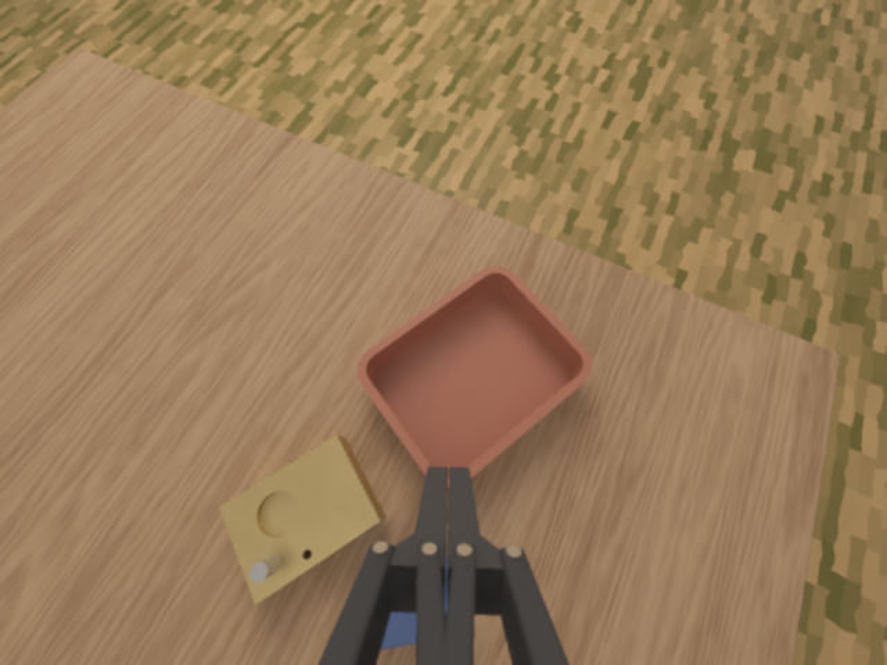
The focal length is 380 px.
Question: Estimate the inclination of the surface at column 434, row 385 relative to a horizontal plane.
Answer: 0°.

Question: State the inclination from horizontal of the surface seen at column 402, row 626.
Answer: 0°.

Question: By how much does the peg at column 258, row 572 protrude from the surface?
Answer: 1 in.

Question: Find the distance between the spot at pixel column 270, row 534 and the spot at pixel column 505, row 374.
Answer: 9 in.

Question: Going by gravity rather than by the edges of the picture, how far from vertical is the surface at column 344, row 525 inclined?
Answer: 90°.

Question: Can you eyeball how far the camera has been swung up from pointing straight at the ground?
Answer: 20°.

